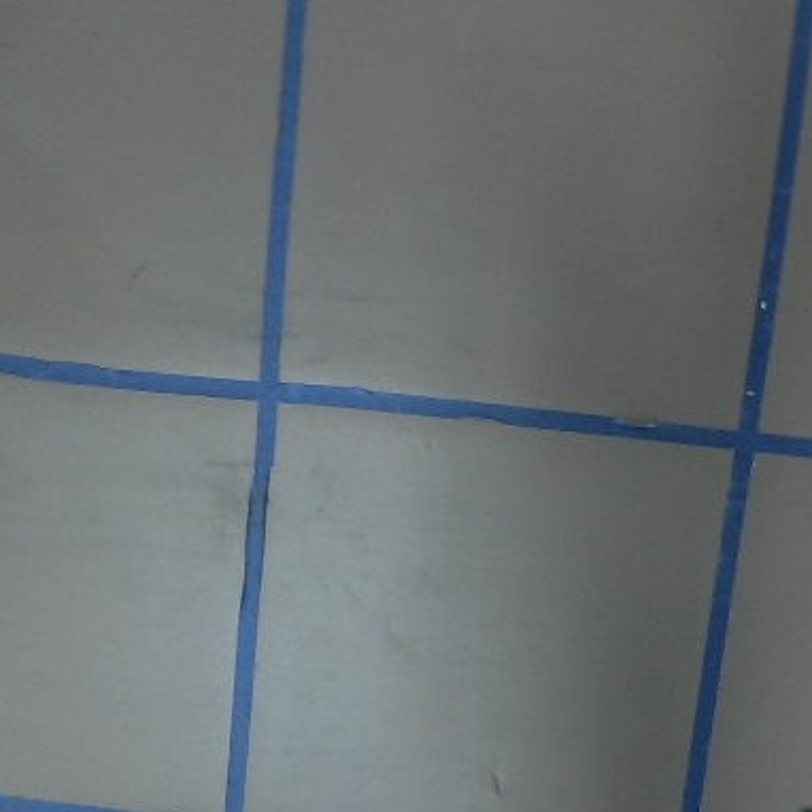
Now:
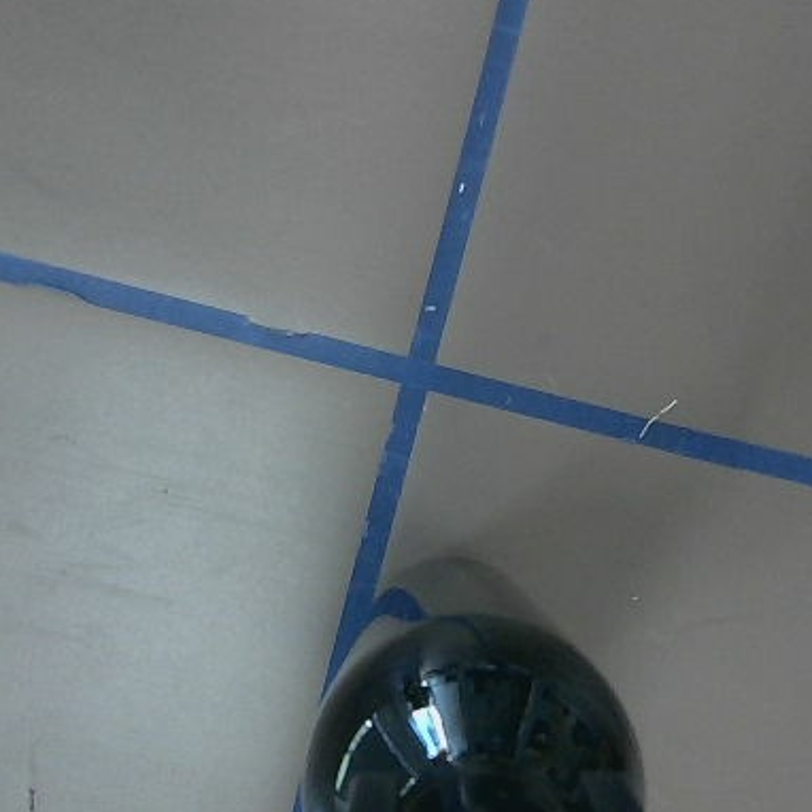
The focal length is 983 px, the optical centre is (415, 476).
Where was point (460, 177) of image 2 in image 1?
[761, 298]
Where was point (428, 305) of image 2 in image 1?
[748, 391]
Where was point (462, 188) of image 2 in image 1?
[763, 305]
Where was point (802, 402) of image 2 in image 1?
out of view
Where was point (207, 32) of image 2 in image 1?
[571, 226]
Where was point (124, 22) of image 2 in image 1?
[512, 227]
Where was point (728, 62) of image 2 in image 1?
out of view
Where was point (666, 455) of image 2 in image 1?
out of view
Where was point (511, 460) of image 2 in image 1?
out of view
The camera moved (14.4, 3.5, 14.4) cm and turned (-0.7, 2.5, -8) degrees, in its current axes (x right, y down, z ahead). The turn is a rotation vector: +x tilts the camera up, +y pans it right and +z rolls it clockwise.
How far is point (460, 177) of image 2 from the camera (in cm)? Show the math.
Match in image 1: (761, 298)
Lens distortion: small
Corrected for the turn = (761, 298) rotated by (0.7, -2.5, 8) degrees = (736, 335)
Disparity in x = 736 - 460 = 276 px
Pixels from centre = 736 - 415 = 321 px
Depth = (focal length * move right - pixels from centre * move ahead) / disparity = (983 * 14.4 - 321 * 14.4) / 276 = (14155.2 - 4622.4) / 276 = 9532.8 / 276 = 34.5 cm
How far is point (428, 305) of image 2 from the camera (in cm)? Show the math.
Match in image 1: (748, 391)
Lens distortion: small
Corrected for the turn = (748, 391) rotated by (0.7, -2.5, 8) degrees = (710, 424)
Disparity in x = 710 - 428 = 282 px
Pixels from centre = 710 - 415 = 295 px
Depth = (focal length * move right - pixels from centre * move ahead) / disparity = (983 * 14.4 - 295 * 14.4) / 282 = (14155.2 - 4248) / 282 = 9907.2 / 282 = 35.1 cm
